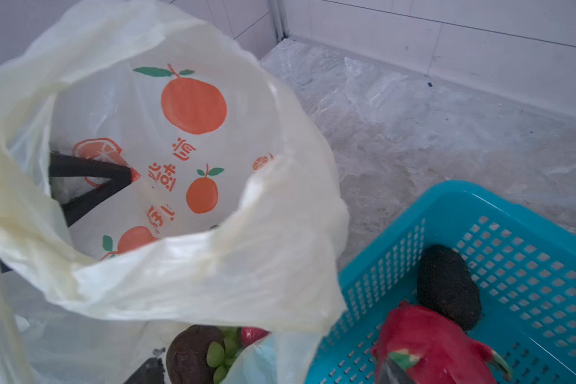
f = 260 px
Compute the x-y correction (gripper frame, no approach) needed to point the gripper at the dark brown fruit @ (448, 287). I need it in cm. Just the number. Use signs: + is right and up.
[17.8, -8.8]
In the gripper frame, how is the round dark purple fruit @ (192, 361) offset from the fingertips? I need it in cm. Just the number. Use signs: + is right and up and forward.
[-7.9, -13.1, 9.8]
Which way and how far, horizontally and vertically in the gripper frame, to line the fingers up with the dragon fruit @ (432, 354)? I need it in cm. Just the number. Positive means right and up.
[12.9, -9.8]
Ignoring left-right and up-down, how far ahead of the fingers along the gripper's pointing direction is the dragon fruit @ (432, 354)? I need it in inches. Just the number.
3.2
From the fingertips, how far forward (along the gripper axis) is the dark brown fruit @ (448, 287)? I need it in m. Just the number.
0.147
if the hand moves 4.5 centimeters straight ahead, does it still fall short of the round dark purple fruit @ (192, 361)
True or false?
True
